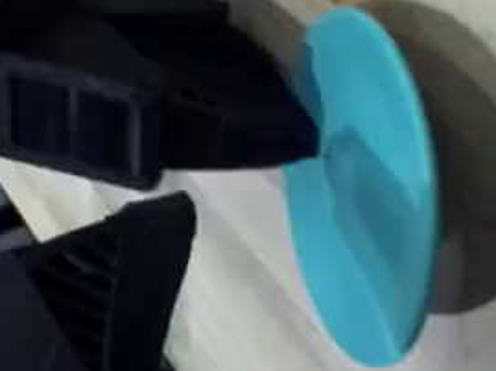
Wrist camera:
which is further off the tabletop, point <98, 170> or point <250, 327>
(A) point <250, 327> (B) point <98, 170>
(B)
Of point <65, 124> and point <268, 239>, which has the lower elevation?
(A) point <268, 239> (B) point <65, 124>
(A)
